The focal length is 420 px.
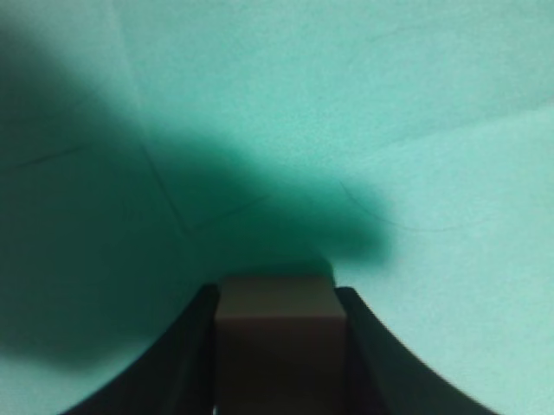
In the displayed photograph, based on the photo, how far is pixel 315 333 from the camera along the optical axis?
0.10 m

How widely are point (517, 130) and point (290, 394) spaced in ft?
0.31

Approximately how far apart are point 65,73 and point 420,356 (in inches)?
5.13

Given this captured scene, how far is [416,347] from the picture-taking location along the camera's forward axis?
13.0cm

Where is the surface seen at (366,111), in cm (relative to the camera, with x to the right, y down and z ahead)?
(2.5, -2.3, 12.0)

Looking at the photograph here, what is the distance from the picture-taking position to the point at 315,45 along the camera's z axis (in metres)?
0.12

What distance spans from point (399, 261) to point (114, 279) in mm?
83

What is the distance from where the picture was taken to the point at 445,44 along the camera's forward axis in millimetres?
118

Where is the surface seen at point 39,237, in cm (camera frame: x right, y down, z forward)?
(-6.7, 1.3, 11.9)

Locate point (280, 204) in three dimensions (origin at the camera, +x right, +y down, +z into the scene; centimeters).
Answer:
(0.1, 0.4, 12.2)

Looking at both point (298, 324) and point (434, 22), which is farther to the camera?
point (434, 22)

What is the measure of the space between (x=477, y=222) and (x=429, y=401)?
0.07m

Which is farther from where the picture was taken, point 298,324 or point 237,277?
point 237,277

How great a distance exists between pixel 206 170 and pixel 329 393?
0.214 feet

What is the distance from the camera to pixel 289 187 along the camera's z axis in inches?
4.80

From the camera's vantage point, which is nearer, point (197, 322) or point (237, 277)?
point (197, 322)

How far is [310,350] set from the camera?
0.10 metres

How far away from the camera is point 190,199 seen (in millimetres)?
120

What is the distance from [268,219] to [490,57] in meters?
0.08

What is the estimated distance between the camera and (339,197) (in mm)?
123

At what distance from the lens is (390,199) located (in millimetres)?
124
